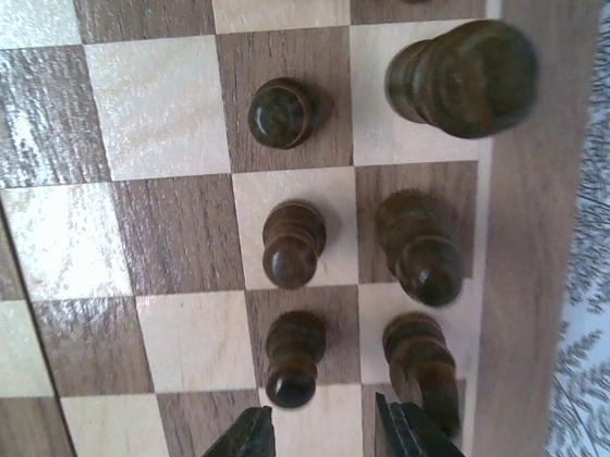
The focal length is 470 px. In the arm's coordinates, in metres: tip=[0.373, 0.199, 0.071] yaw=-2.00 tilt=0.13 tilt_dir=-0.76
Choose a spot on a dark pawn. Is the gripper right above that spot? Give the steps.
Dark pawn: at (294, 345)
Where the gripper would land: (329, 348)
Error right in the image ≈ -0.009 m
Error up in the image ≈ 0.008 m
Image right, in the arm's axes = (cos(yaw), sin(yaw)) = (cos(-2.00), sin(-2.00)) = (-0.416, -0.909)
Image up, in the arm's axes = (-sin(yaw), cos(yaw)) = (0.909, -0.416)
Move = error right * image right + error up * image up = -0.009 * (-0.416, -0.909) + 0.008 * (0.909, -0.416) = (0.011, 0.005) m
Goal = tip + move = (0.373, 0.199) + (0.011, 0.005) = (0.384, 0.204) m
Distance to move = sqrt(0.011^2 + 0.005^2) = 0.012 m
Lined up (within 0.02 m)? 0.012 < 0.02, so yes
